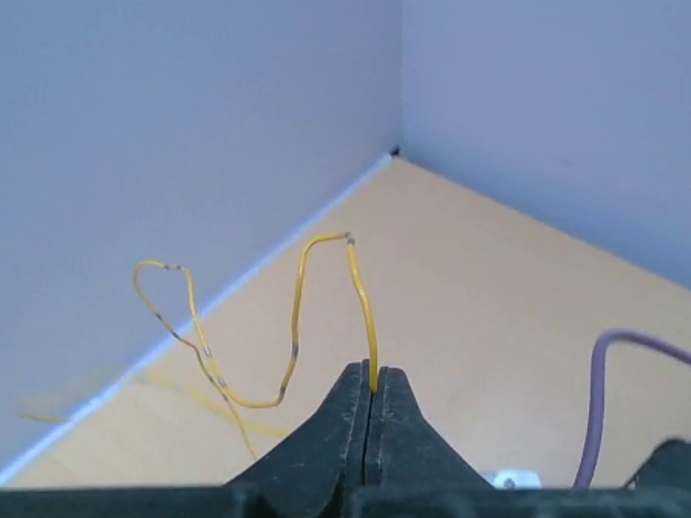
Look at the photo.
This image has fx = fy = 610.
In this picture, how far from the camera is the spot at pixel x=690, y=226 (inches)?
27.3 inches or so.

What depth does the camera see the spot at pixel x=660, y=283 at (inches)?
That's 28.6 inches.

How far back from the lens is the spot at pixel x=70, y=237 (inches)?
I'd say 21.7 inches.

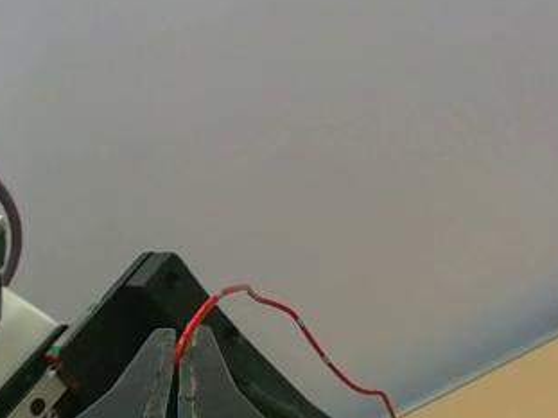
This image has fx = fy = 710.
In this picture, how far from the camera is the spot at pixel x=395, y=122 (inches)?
26.8 inches or so.

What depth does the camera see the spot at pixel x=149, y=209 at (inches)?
That's 24.4 inches.

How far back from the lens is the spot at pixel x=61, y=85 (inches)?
I'd say 22.3 inches.

